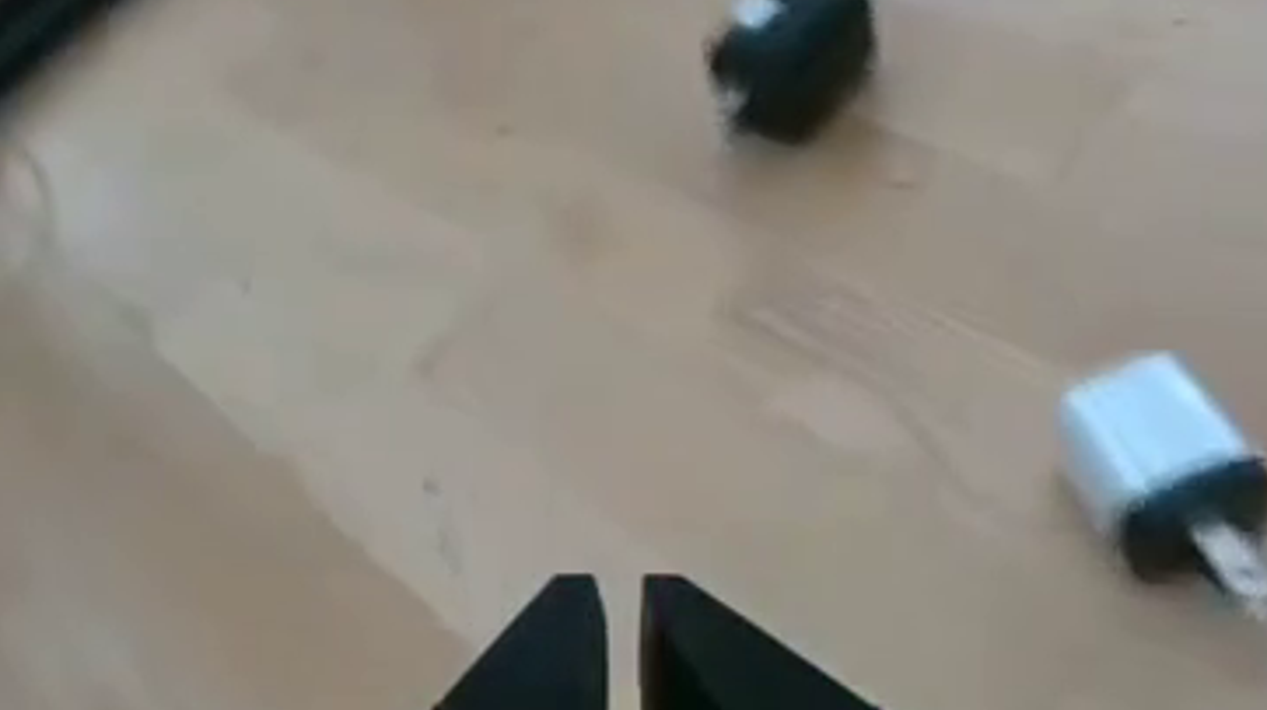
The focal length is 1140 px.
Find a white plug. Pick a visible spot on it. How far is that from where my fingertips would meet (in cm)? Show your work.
Where the fingertips would meet: pixel (616, 621), depth ≈ 10.9 cm
White plug: pixel (1174, 477), depth ≈ 21.1 cm
Forward = object depth − fingertip depth = 21.1 − 10.9 = 10.2 cm
Right of the fingertips ≈ 11.4 cm
Down from the fingertips ≈ -0.9 cm
Straight-line distance = √(forward² + right² + down²) = √(10.2² + 11.4² + (-0.9)²) = 15.3 cm
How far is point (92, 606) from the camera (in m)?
0.333
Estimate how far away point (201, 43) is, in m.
0.495
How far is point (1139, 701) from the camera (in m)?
0.221
